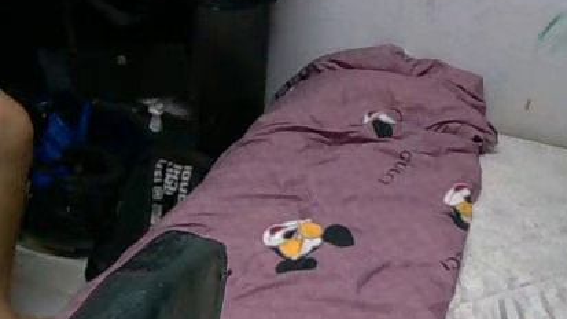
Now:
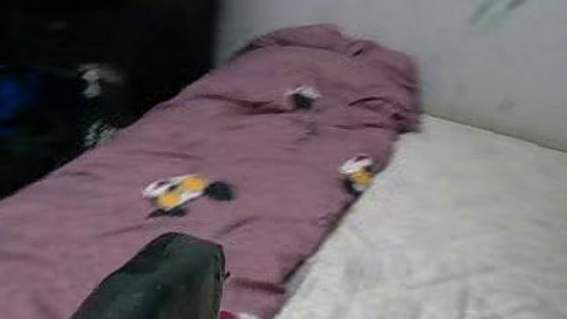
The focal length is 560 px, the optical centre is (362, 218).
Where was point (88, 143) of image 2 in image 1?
[155, 182]
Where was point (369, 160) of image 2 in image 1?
[468, 189]
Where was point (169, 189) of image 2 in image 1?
[285, 235]
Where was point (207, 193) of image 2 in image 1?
[328, 238]
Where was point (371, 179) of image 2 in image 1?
[471, 209]
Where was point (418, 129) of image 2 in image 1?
[493, 150]
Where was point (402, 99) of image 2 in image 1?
[477, 120]
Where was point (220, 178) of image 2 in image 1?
[334, 220]
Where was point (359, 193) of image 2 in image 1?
[467, 225]
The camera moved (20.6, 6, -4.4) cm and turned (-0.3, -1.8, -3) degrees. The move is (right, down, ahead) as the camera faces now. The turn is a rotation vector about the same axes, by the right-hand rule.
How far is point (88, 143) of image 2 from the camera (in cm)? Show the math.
Same point in image 1: (155, 182)
Lens distortion: small
With the camera's turn undone = (155, 182) rotated by (0.3, 1.8, 3) degrees = (177, 169)
Disparity in x = 177 − 88 = 89 px
Pixels from centre = 177 − 362 = -185 px
Depth = (focal length × move right − pixels from centre × move ahead) / disparity = (560 × 20.6 − (-185) × (-4.4)) / 89 = (11536 − 814) / 89 = 10722 / 89 = 120.5 cm
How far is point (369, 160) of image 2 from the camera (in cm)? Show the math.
Same point in image 1: (468, 189)
Lens distortion: small
With the camera's turn undone = (468, 189) rotated by (0.3, 1.8, 3) degrees = (488, 192)
Disparity in x = 488 − 369 = 119 px
Pixels from centre = 488 − 362 = 126 px
Depth = (focal length × move right − pixels from centre × move ahead) / disparity = (560 × 20.6 − 126 × (-4.4)) / 119 = (11536 − (-554.4)) / 119 = 12090.4 / 119 = 101.6 cm
